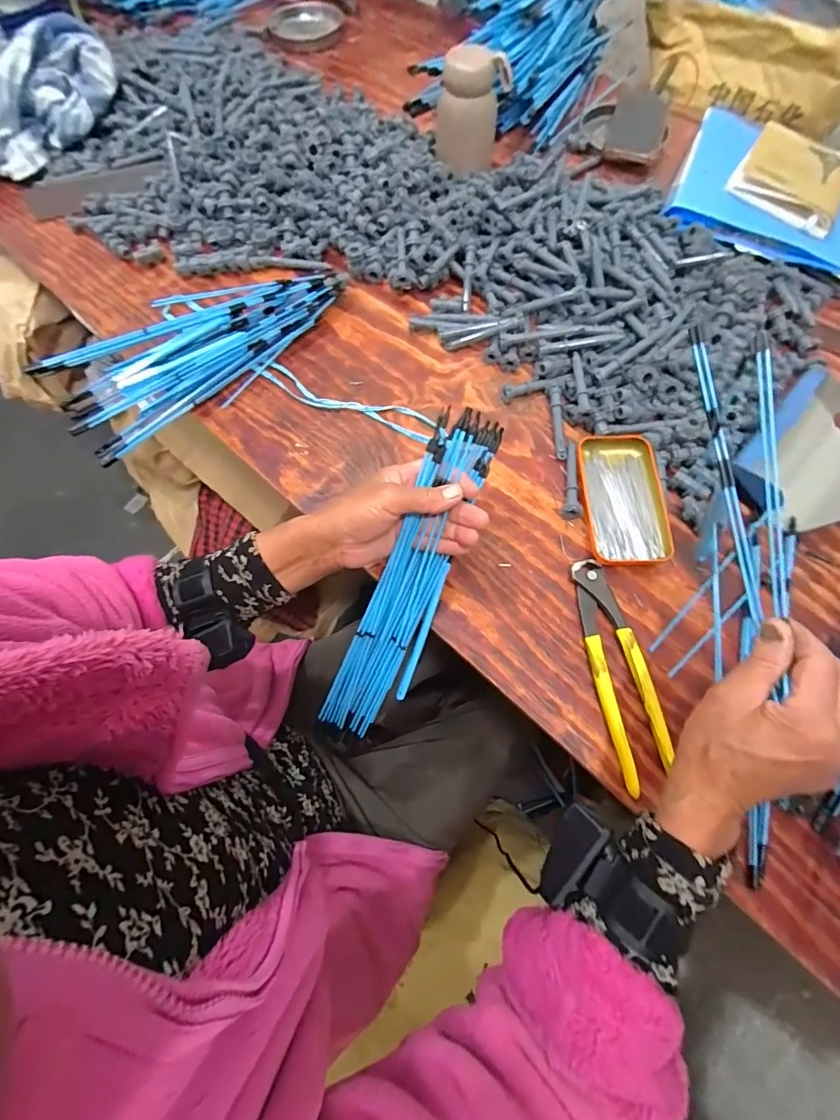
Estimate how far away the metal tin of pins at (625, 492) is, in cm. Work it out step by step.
Edge pixels: (612, 435), (635, 565)
True size across the line of sight ≈ 13.4 cm
Size in the image = √((635 − 612)² + (565 − 435)²) = 132 px
Focal length ≈ 480 px
Distance from the camera = focal length × true size / size in the image = 480 × 13.4 / 132 = 48.7 cm
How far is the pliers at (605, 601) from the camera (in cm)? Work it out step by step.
Edge pixels: (570, 568), (641, 791)
True size across the line of sight ≈ 20.9 cm
Size in the image = √((641 − 570)² + (791 − 568)²) = 234 px
Distance from the camera = focal length × true size / size in the image = 480 × 20.9 / 234 = 42.9 cm
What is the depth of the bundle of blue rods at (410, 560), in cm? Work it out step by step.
Edge pixels: (479, 415), (351, 735)
True size across the line of sight ≈ 32.0 cm
Size in the image = √((479 − 351)² + (735 − 415)²) = 345 px
Distance from the camera = focal length × true size / size in the image = 480 × 32.0 / 345 = 44.5 cm
